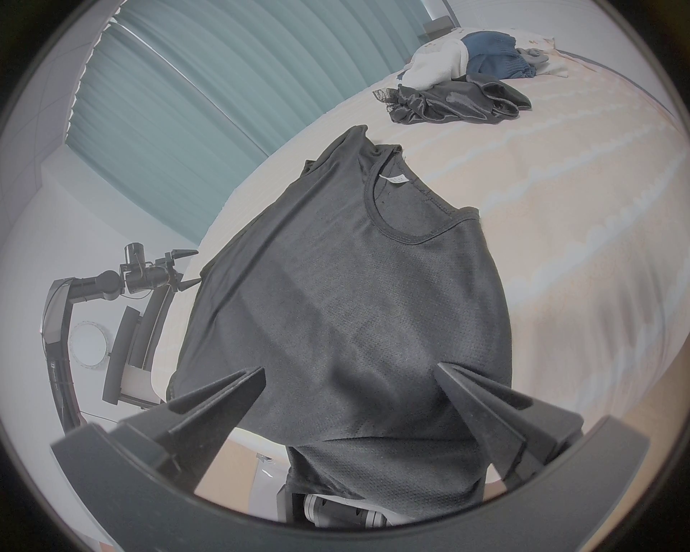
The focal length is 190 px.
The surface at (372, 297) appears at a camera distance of 145 millimeters.
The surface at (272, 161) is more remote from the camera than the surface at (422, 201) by 759 millimeters.
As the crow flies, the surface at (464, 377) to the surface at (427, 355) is 34 millimeters.
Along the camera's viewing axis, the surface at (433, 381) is 89 millimeters out.
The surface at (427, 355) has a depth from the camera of 100 millimeters.
